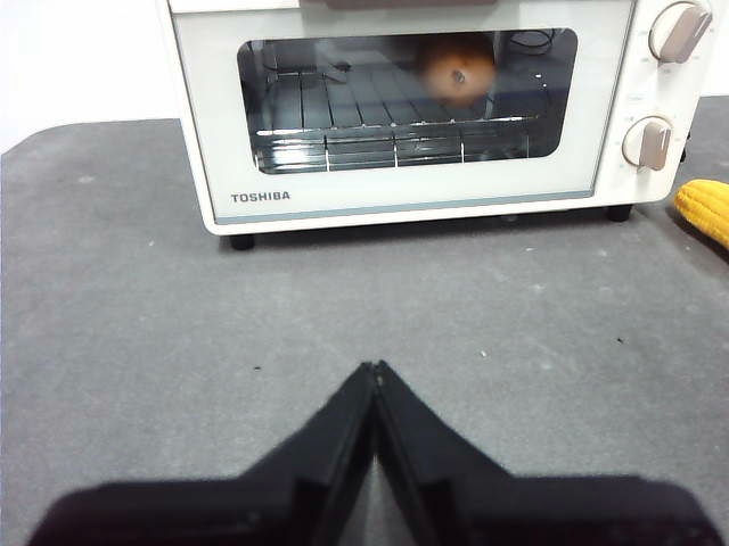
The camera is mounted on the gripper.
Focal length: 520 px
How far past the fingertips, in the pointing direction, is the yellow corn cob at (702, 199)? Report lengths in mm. approximately 299 mm
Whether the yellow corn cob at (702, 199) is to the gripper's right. yes
